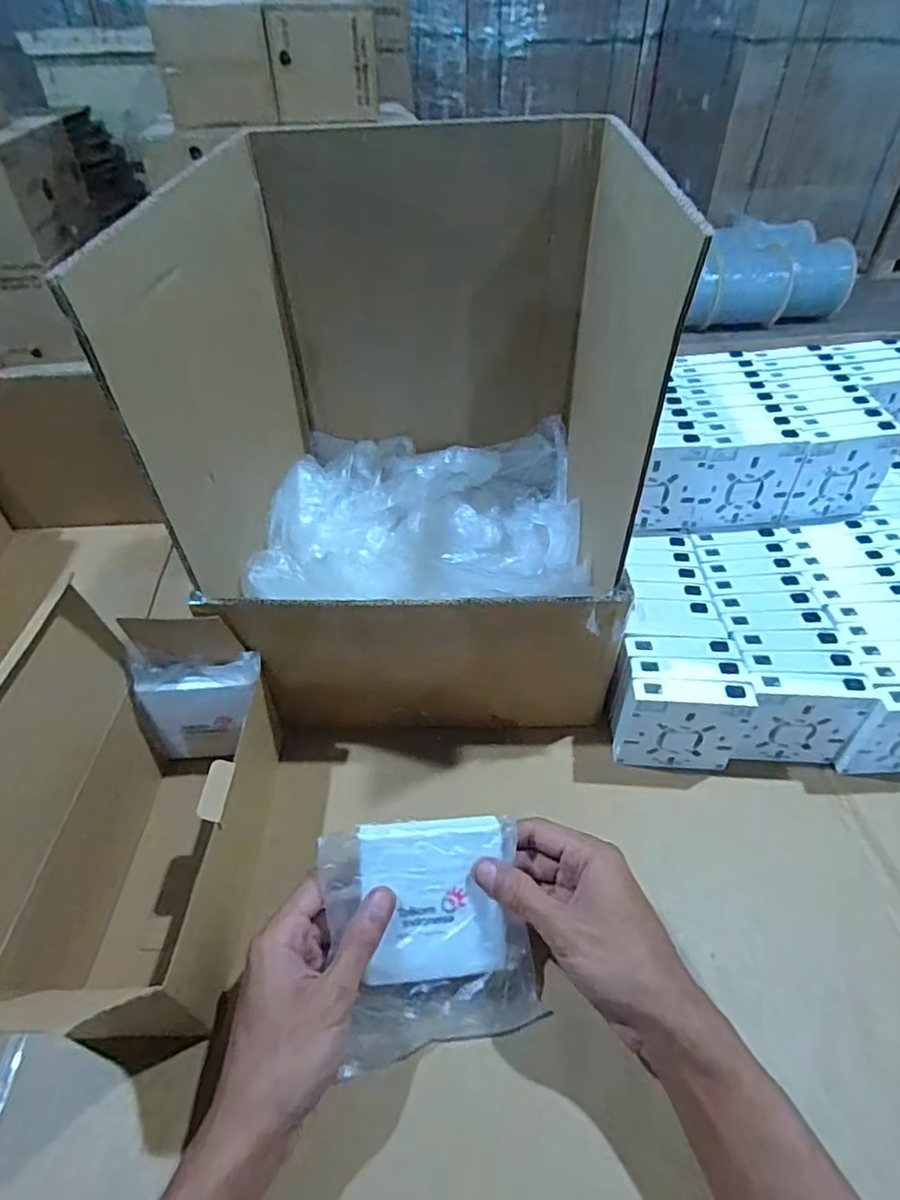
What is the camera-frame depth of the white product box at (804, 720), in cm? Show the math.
Edges: (730, 757), (878, 695)
Physical size across the view ≈ 12.4 cm
Size in the image = √((878 - 730)² + (757 - 695)²) = 160 px
Focal length ≈ 620 px
Distance from the camera = focal length × physical size / size in the image = 620 × 12.4 / 160 = 48.0 cm
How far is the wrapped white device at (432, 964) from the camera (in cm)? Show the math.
Edges: (360, 825), (401, 1061)
Physical size across the view ≈ 14.3 cm
Size in the image = √((401 - 360)² + (1061 - 825)²) = 240 px
Distance from the camera = focal length × physical size / size in the image = 620 × 14.3 / 240 = 36.9 cm
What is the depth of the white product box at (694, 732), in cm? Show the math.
Edges: (613, 703), (757, 710)
Physical size across the view ≈ 11.1 cm
Size in the image = √((757 - 613)² + (710 - 703)²) = 144 px
Distance from the camera = focal length × physical size / size in the image = 620 × 11.1 / 144 = 47.8 cm
